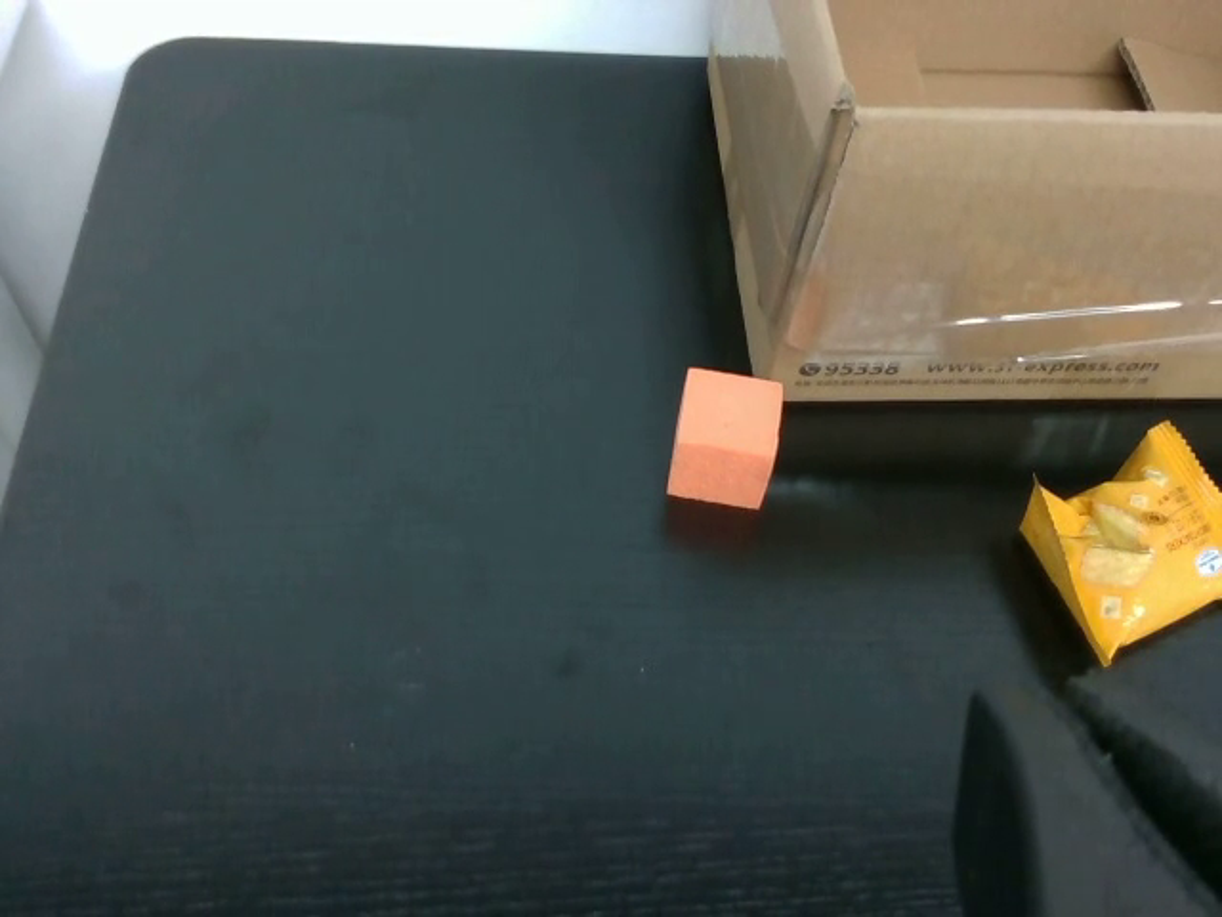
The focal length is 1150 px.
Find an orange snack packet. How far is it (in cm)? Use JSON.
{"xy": [1131, 549], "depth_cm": 41.5}
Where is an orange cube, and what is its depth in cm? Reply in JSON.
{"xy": [728, 434], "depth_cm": 42.3}
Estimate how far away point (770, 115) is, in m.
0.437
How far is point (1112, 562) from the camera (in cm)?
41.5
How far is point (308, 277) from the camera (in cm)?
50.4
